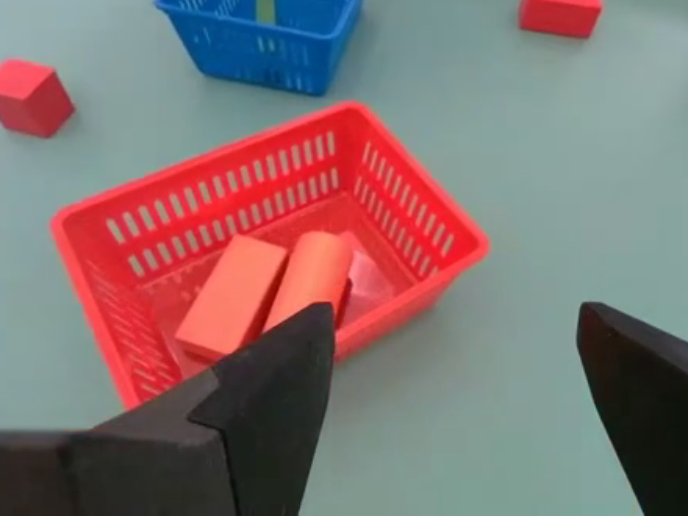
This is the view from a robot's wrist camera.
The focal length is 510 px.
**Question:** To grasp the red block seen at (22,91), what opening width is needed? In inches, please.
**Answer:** 1.6 inches.

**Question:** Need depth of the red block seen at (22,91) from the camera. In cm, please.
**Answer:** 27.9 centimeters.

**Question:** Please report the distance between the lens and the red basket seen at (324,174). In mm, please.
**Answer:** 289 millimeters.

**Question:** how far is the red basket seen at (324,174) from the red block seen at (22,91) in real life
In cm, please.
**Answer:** 17.4 centimeters.

